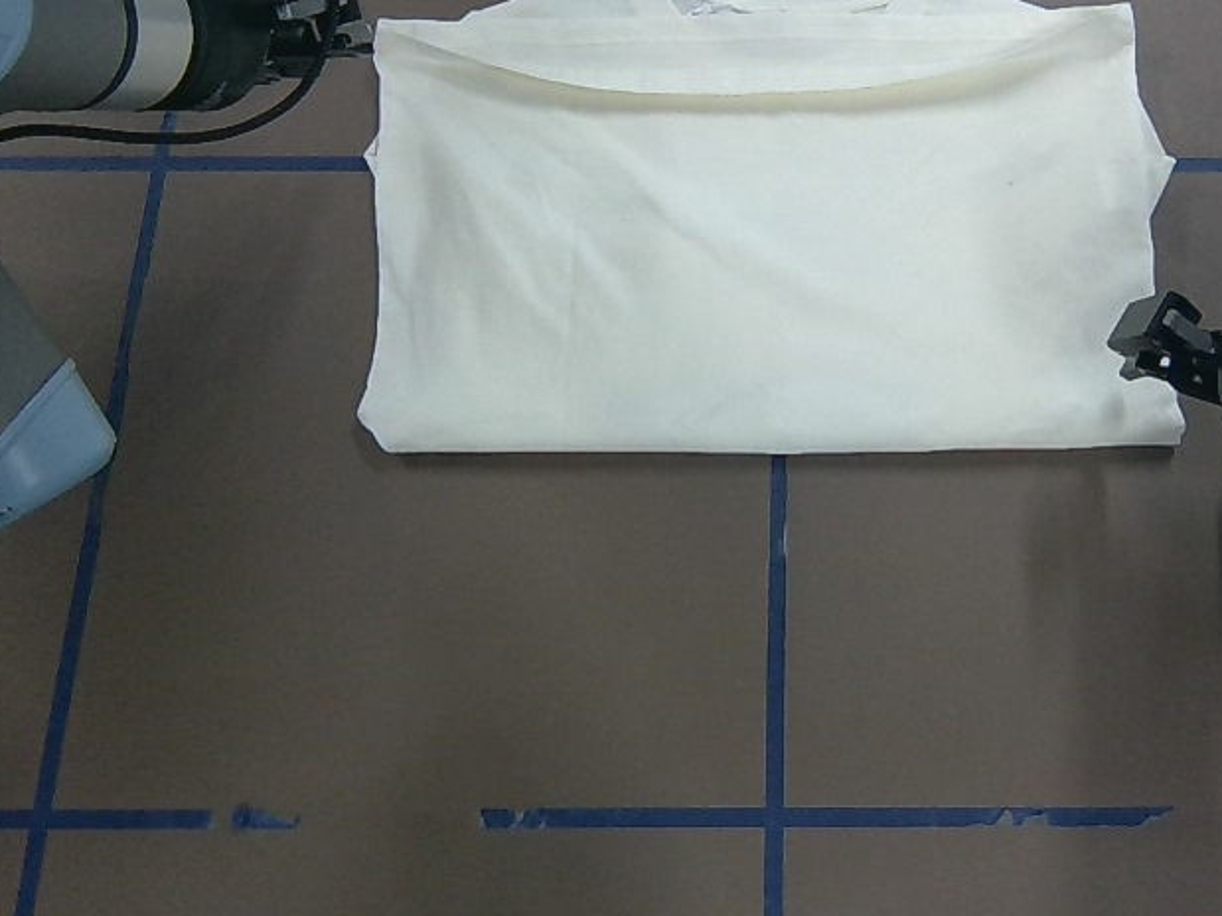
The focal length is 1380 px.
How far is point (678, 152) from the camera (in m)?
0.90
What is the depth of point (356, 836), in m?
0.75
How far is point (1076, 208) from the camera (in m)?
0.86
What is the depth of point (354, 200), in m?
0.89
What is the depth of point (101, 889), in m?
0.74
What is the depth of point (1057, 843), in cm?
75.7
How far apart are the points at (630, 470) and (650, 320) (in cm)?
9.4
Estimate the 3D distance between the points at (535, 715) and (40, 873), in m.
0.27
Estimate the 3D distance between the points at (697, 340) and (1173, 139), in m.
0.34
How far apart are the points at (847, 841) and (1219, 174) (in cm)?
47.5
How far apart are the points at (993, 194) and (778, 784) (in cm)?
38.4
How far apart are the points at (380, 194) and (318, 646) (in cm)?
28.2
